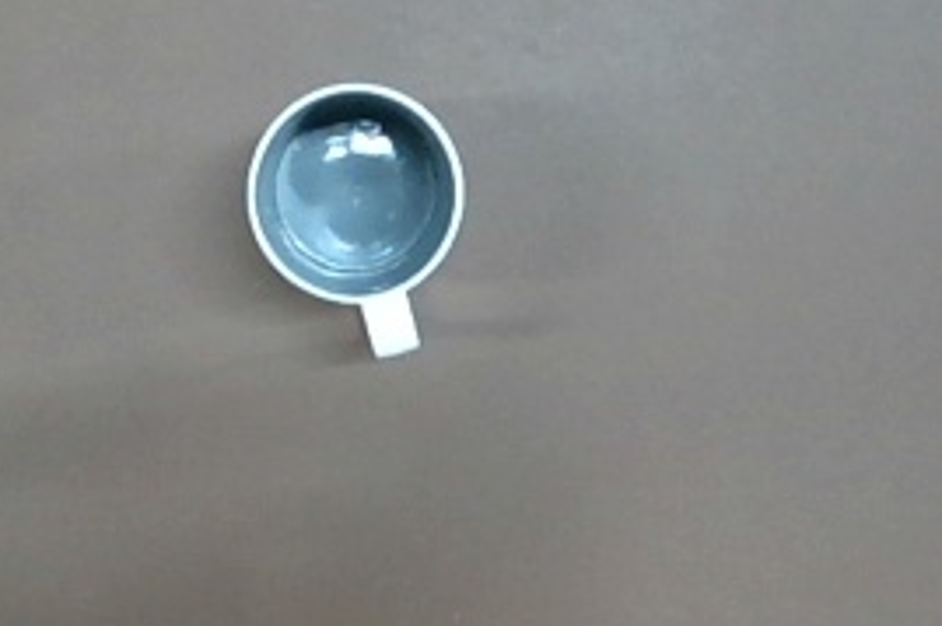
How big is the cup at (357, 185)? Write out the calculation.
True size ≈ 8.7 cm
Endpoints: (320, 295), (391, 90)
Apparent size = √((391 − 320)² + (295 − 90)²) = 217 px
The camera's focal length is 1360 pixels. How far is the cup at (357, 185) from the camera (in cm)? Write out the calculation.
Depth = focal length × true size / apparent size = 1360 × 8.7 / 217 = 54.5 cm
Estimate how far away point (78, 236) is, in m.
0.609
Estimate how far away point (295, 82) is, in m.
0.596
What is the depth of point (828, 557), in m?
0.634
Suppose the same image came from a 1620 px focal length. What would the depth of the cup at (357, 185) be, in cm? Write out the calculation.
Depth = focal length × true size / apparent size = 1620 × 8.7 / 217 = 64.9 cm
